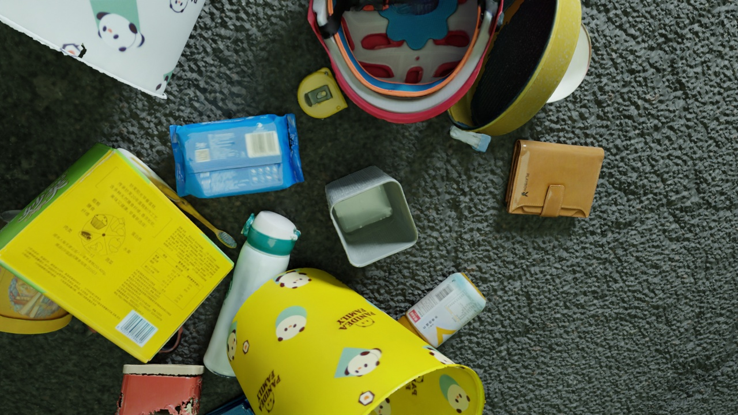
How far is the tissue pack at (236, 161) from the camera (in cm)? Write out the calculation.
Edges: (174, 163), (298, 148)
True size across the view ≈ 15.5 cm
Apparent size = √((298 - 174)² + (163 - 148)²) = 125 px
Focal length ≈ 530 px
Depth = focal length × true size / apparent size = 530 × 15.5 / 125 = 65.7 cm
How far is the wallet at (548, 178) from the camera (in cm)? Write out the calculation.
Edges: (509, 178), (598, 178)
True size across the view ≈ 12.9 cm
Apparent size = 598 - 509 = 89 px
Depth = focal length × true size / apparent size = 530 × 12.9 / 89 = 76.8 cm
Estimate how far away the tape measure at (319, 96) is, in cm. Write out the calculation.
Edges: (308, 74), (329, 116)
True size across the view ≈ 5.9 cm
Apparent size = √((329 - 308)² + (116 - 74)²) = 47 px
Depth = focal length × true size / apparent size = 530 × 5.9 / 47 = 66.5 cm
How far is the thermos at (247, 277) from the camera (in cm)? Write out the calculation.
Edges: (277, 213), (213, 373)
True size across the view ≈ 23.1 cm
Apparent size = √((277 - 213)² + (373 - 213)²) = 172 px
Depth = focal length × true size / apparent size = 530 × 23.1 / 172 = 71.2 cm
